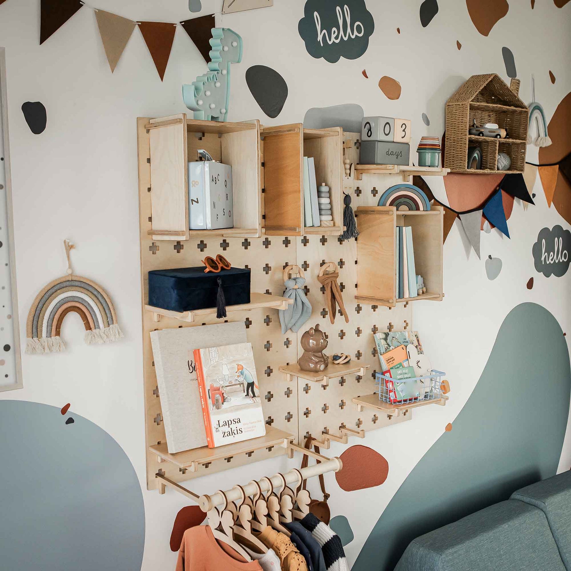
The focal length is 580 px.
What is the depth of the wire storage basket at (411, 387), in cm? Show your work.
Opposite edges: (379, 396), (447, 393)
Physical span ≈ 24.2 cm
Span in the image = √((447 − 379)² + (396 − 393)²) = 68 px
Depth = focal length × physical span ÷ span in the image = 580 × 24.2 ÷ 68 = 206.4 cm
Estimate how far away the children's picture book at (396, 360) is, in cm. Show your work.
Opposite edges: (383, 361), (407, 354)
Physical span ≈ 9.0 cm
Span in the image = √((407 − 383)² + (361 − 354)²) = 25 px
Depth = focal length × physical span ÷ span in the image = 580 × 9.0 ÷ 25 = 208.8 cm
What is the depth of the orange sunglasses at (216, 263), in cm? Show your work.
Opposite edges: (203, 271), (231, 265)
Physical span ≈ 7.3 cm
Span in the image = √((231 − 203)² + (271 − 265)²) = 29 px
Depth = focal length × physical span ÷ span in the image = 580 × 7.3 ÷ 29 = 146.0 cm
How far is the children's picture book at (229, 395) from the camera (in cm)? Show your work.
Opposite edges: (222, 346), (237, 442)
Physical span ≈ 27.5 cm
Span in the image = √((237 − 222)² + (442 − 346)²) = 97 px
Depth = focal length × physical span ÷ span in the image = 580 × 27.5 ÷ 97 = 164.4 cm
